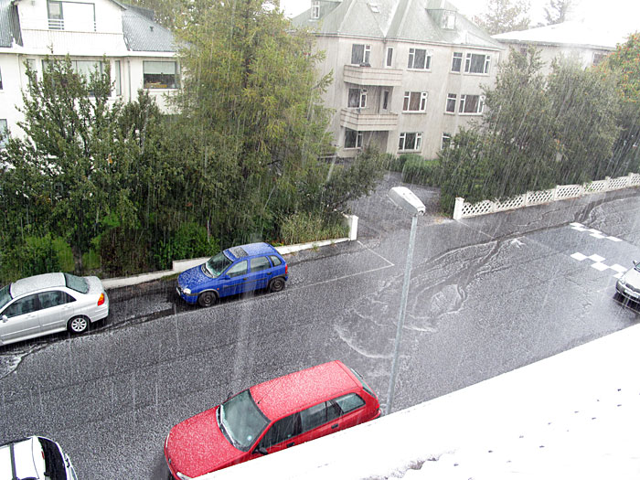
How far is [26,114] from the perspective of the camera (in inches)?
525

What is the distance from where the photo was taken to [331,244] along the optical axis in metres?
17.5

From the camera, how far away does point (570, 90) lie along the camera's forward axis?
21875mm

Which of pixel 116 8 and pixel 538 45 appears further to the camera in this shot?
pixel 538 45

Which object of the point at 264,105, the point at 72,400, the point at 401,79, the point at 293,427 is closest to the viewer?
the point at 293,427

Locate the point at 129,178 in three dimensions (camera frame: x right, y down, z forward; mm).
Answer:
(-5146, -1654, 13398)

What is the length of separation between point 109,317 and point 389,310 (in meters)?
7.31

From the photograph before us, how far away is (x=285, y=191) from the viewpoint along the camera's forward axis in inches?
697

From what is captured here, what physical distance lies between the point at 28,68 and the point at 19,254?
196 inches

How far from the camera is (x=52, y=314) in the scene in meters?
11.4

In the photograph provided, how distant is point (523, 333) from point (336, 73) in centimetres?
2013

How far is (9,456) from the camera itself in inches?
276

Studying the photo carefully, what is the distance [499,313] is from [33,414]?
11.1 metres

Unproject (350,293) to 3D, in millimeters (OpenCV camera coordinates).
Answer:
(880, 1550, 14266)

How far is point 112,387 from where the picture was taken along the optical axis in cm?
1008

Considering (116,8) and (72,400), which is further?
(116,8)

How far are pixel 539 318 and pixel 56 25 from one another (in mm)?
21243

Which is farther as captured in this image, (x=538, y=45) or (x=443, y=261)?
(x=538, y=45)

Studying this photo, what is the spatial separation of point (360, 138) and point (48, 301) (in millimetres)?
22093

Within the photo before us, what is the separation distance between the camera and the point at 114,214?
14.1 meters

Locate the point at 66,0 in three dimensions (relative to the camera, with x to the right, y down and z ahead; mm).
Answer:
(-10375, -9795, 20297)

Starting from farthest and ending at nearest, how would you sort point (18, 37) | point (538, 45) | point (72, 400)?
point (538, 45), point (18, 37), point (72, 400)

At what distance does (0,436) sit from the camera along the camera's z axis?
8.76m
